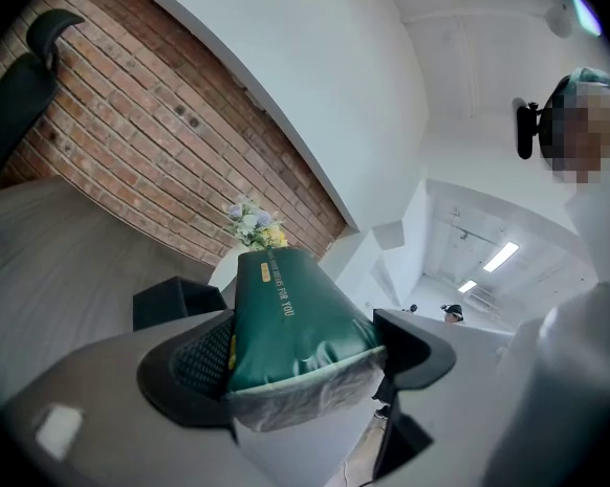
Question: How far from the camera would you say the packet seen at (x=280, y=317) is? Use a full sentence.
Answer: Seen from the camera, the packet seen at (x=280, y=317) lies at a depth of 8.5 cm.

Question: Which is further off, pixel (x=328, y=173) or pixel (x=322, y=382)? Use a full sentence.
Answer: Of pixel (x=328, y=173) and pixel (x=322, y=382), the one with the larger depth is pixel (x=328, y=173).

Question: Let me know the depth of pixel (x=252, y=129). Use a full sentence.
Answer: The camera is separated from pixel (x=252, y=129) by 52.6 cm.

